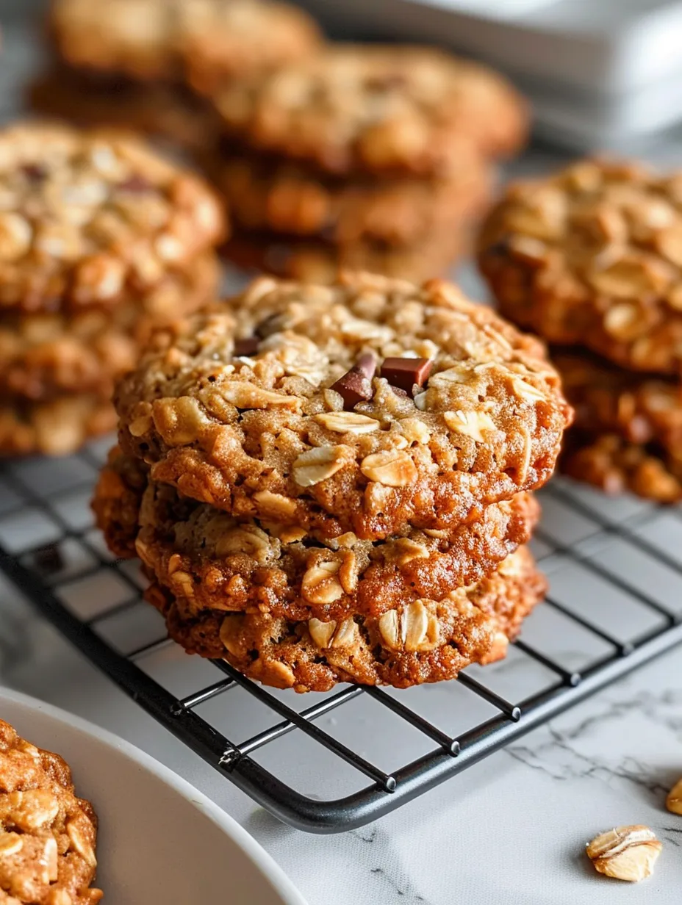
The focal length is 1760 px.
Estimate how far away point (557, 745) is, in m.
0.31
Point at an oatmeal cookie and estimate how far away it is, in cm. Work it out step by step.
Location: (344, 408)
Edge pixels: (116, 404), (569, 410)
Span in the image = √((569 − 116)² + (410 − 404)²) = 453 px
True span ≈ 7.5 cm
Depth = focal length × true span ÷ span in the image = 1760 × 7.5 ÷ 453 = 29.1 cm
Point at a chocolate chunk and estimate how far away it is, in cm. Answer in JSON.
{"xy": [357, 381], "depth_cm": 29.2}
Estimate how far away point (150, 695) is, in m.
0.29
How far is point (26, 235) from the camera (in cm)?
35.8
